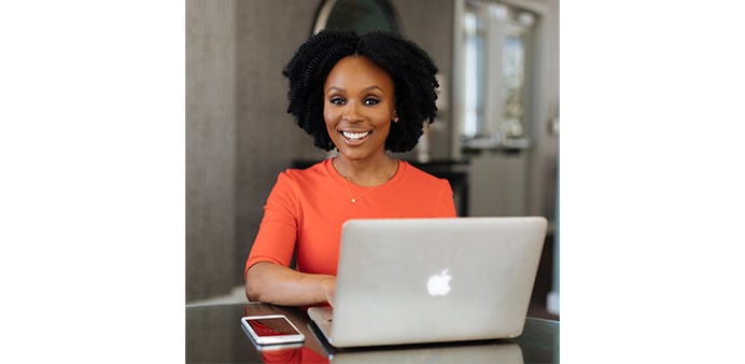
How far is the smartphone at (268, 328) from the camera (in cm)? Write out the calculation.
Opposite edges: (241, 320), (304, 340)
Real size across the line of sight ~ 10.0 cm
Size in pixels = sqrt((304 - 241)**2 + (340 - 320)**2) = 66 px
Focal length ~ 770 px
Distance from the camera = focal length * real size / size in pixels = 770 * 10.0 / 66 = 116.7 cm
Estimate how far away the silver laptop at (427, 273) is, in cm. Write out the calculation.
Opposite edges: (307, 309), (528, 306)
Real size across the line of sight ~ 29.5 cm
Size in pixels = sqrt((528 - 307)**2 + (309 - 306)**2) = 221 px
Distance from the camera = focal length * real size / size in pixels = 770 * 29.5 / 221 = 102.8 cm
